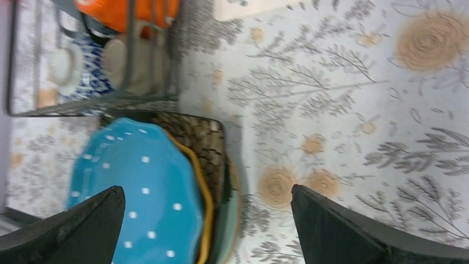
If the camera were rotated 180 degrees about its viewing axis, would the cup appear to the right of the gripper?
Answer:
Yes
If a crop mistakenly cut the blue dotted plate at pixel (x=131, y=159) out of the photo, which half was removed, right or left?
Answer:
Left
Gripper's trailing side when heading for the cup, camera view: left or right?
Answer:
Right
